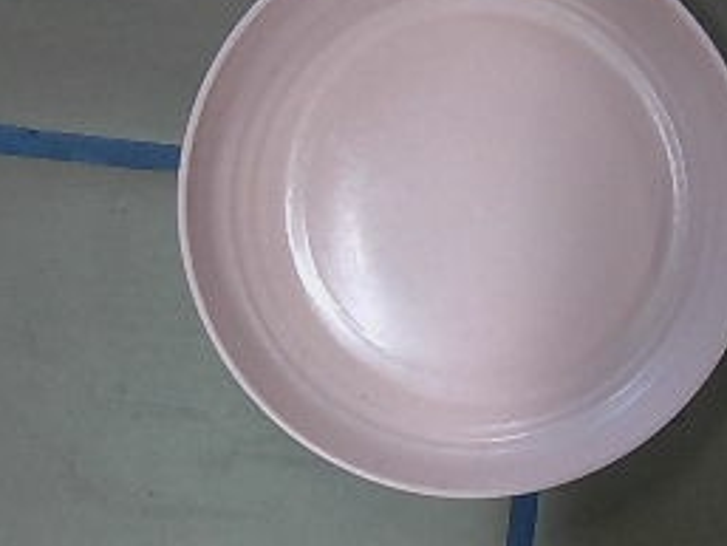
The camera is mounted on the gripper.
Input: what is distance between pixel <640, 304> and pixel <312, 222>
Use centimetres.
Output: 12.3cm
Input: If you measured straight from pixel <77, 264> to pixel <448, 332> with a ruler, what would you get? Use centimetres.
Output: 13.8cm
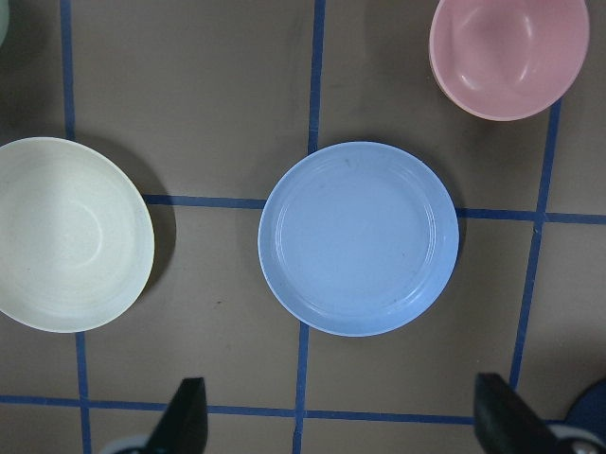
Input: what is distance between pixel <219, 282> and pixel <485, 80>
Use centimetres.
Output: 33.9cm
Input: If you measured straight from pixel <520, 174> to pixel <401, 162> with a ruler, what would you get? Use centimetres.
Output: 12.8cm
